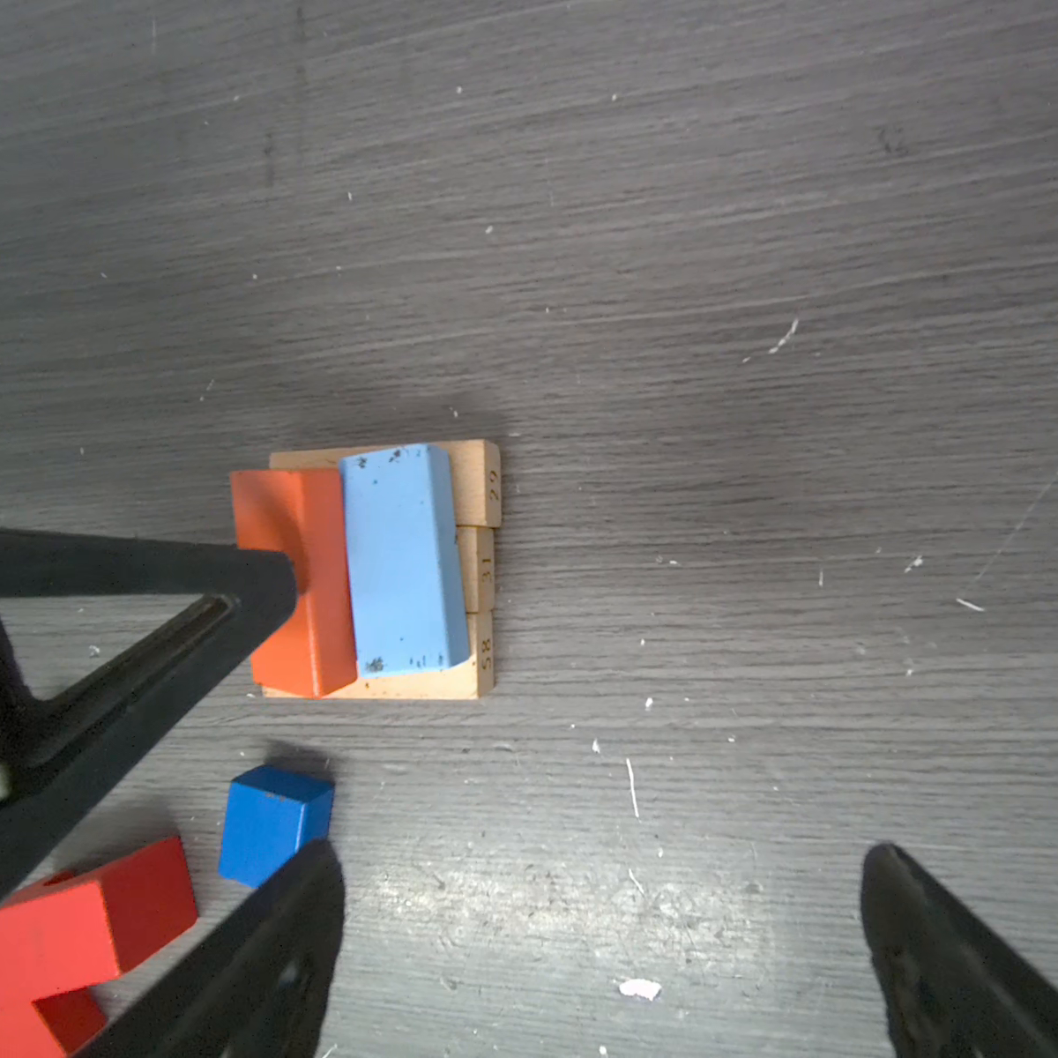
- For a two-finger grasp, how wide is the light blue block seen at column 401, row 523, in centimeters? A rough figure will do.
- Around 3 centimeters.
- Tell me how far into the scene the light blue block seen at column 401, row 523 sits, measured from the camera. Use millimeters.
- Around 171 millimeters.
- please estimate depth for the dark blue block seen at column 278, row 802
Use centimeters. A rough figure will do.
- Around 19 centimeters.
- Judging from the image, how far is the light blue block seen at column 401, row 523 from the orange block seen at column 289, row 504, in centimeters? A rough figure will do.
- Around 3 centimeters.
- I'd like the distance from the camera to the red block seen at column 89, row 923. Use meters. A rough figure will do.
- Around 0.19 meters.
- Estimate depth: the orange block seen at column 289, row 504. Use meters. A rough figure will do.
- Around 0.17 meters.
